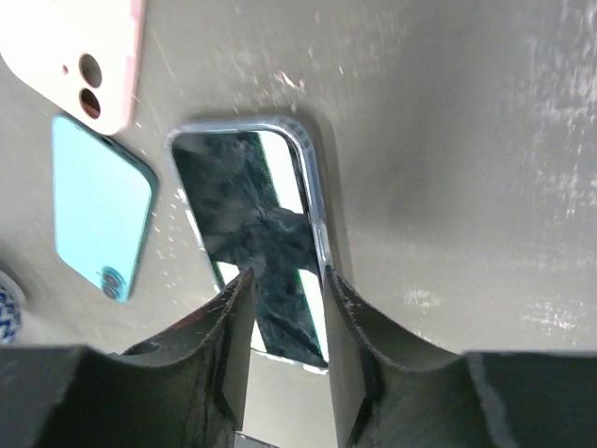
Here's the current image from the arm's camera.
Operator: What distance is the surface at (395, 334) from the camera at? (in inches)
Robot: That's 3.2 in.
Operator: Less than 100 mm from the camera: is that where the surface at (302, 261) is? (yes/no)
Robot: No
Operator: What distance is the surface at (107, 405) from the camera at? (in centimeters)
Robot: 3.1 cm or so.
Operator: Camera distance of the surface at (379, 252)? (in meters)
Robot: 0.171 m, roughly.
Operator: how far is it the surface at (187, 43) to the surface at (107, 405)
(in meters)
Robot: Looks like 0.157 m.
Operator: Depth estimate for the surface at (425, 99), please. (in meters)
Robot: That's 0.128 m.
